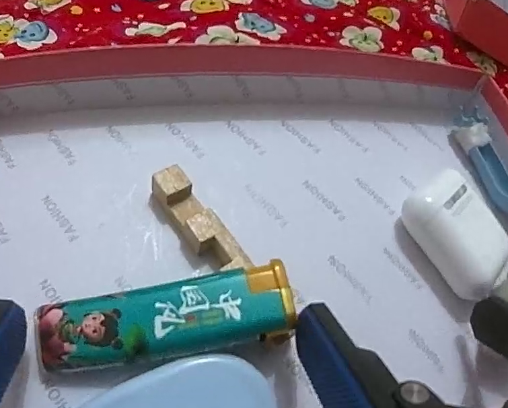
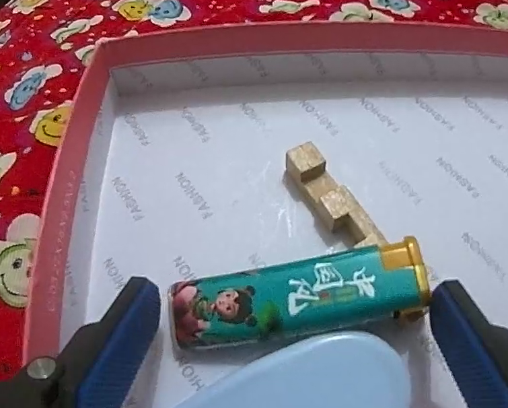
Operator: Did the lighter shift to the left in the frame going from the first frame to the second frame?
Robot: no
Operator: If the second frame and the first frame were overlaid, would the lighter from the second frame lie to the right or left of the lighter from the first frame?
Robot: right
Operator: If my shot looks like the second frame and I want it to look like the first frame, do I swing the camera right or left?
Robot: right
